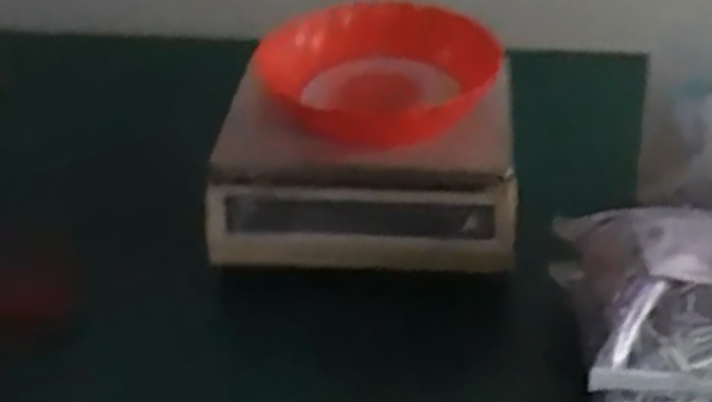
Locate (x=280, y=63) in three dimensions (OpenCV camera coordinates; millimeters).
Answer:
(-66, -120, 873)

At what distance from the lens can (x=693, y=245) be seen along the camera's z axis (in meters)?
0.70

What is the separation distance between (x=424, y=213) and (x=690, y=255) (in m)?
0.21

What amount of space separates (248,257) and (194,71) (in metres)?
0.45

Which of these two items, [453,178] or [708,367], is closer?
[708,367]

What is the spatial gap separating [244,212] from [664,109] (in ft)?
1.20

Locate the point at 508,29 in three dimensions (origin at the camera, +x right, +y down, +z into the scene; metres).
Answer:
(0.226, -0.255, 1.474)

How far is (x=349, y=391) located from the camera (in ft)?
2.84

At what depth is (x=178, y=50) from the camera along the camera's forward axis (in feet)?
3.73

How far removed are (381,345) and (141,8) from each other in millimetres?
385

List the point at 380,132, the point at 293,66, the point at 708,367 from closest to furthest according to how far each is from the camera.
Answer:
the point at 708,367, the point at 380,132, the point at 293,66

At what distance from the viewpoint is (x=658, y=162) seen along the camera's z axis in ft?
2.77

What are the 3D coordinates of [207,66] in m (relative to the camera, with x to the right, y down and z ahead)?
(-0.177, -0.160, 1.193)

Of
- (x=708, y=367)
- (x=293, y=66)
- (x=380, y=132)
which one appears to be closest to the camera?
(x=708, y=367)

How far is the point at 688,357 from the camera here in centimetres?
65.8

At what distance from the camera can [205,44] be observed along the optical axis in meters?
1.11

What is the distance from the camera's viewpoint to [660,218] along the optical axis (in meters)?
0.71

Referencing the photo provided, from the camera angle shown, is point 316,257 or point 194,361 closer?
point 316,257

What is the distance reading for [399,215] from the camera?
80.5cm

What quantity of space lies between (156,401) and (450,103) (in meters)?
0.39

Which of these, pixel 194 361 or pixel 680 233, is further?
pixel 194 361

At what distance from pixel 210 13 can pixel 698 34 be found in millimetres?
474

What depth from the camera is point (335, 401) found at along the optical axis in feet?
2.87
